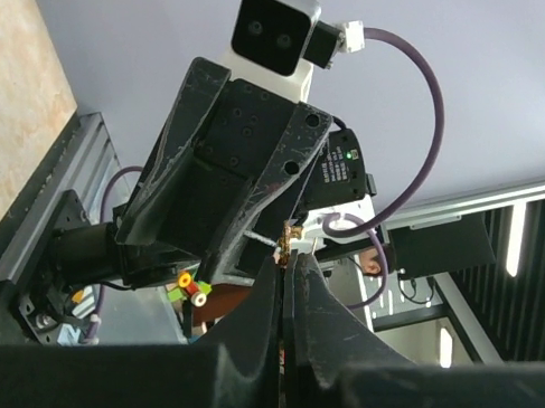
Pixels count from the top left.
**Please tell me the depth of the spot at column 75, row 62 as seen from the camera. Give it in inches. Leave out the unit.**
28.3

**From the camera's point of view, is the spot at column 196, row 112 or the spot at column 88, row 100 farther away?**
spot at column 88, row 100

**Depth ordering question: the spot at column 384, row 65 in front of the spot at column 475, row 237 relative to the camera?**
Yes

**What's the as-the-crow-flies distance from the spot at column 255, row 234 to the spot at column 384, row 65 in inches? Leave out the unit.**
22.8

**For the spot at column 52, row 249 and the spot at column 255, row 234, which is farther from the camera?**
spot at column 52, row 249

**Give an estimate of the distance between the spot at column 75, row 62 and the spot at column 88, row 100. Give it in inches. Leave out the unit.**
2.3

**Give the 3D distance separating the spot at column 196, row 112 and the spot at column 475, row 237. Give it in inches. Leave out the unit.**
37.1

